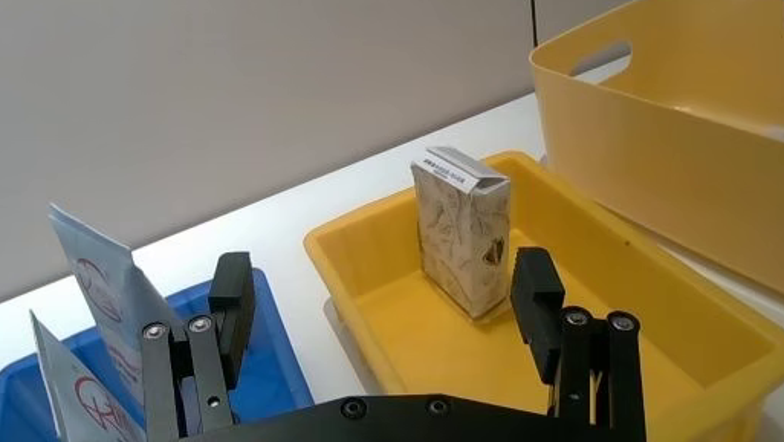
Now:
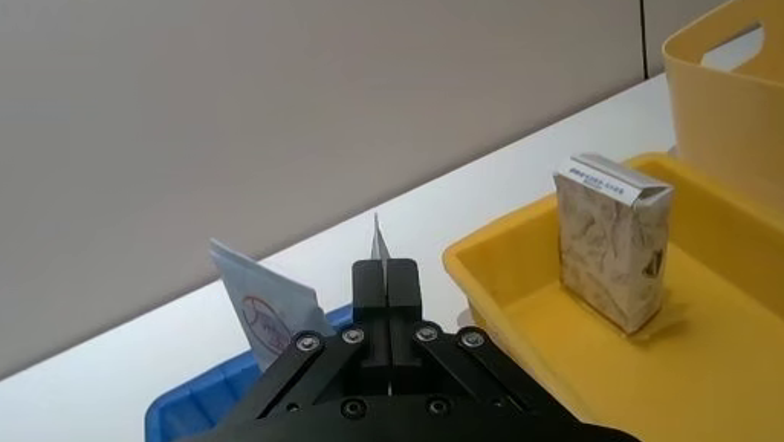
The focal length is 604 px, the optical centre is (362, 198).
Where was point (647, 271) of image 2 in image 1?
[487, 258]
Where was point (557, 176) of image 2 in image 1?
[413, 166]
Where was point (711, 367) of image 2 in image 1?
hidden
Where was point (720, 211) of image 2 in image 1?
[562, 207]
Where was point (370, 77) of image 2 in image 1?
[262, 67]
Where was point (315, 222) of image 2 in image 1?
[204, 208]
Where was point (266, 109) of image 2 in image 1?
[153, 91]
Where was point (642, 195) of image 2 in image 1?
[481, 184]
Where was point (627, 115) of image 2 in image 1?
[515, 122]
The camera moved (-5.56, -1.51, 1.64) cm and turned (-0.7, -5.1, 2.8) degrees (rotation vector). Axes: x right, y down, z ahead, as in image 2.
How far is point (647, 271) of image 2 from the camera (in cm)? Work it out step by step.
In image 1: (487, 258)
Lens distortion: small
Corrected for the turn = (487, 258) rotated by (0.7, 5.1, -2.8) degrees = (547, 244)
Disparity in x = 547 - 647 = -100 px
Pixels from centre = 547 - 362 = 185 px
Depth = (focal length * move right - pixels from centre * move ahead) / disparity = (604 * (-5.56) - 185 * 1.64) / (-100) = (-3358.24 - 303.4) / (-100) = -3661.64 / (-100) = 36.6 cm
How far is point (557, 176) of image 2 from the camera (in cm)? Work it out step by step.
In image 1: (413, 166)
Lens distortion: small
Corrected for the turn = (413, 166) rotated by (0.7, 5.1, -2.8) degrees = (466, 154)
Disparity in x = 466 - 557 = -91 px
Pixels from centre = 466 - 362 = 104 px
Depth = (focal length * move right - pixels from centre * move ahead) / disparity = (604 * (-5.56) - 104 * 1.64) / (-91) = (-3358.24 - 170.56) / (-91) = -3528.8 / (-91) = 38.8 cm
